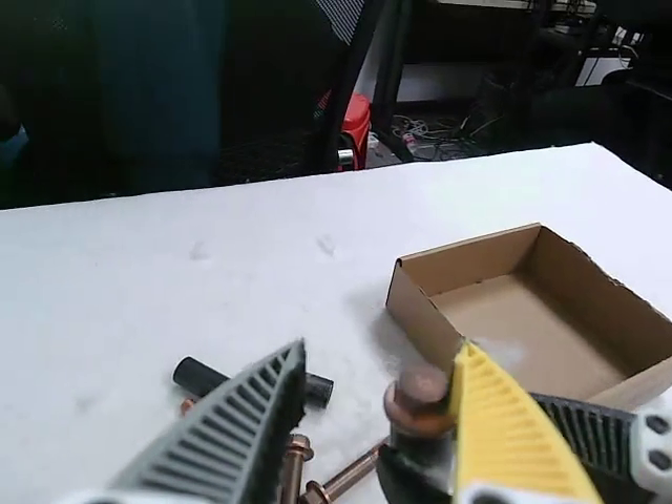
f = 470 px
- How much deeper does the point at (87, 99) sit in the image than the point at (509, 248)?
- By about 105 mm.
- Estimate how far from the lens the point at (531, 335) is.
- 455 mm from the camera.
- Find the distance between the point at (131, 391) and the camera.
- Estimated at 344 mm.
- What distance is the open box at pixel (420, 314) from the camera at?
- Roughly 396 mm from the viewpoint.
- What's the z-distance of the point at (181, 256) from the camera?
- I'd estimate 461 mm.
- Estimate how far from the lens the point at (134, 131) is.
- Approximately 616 mm.
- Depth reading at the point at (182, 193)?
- Close to 554 mm.
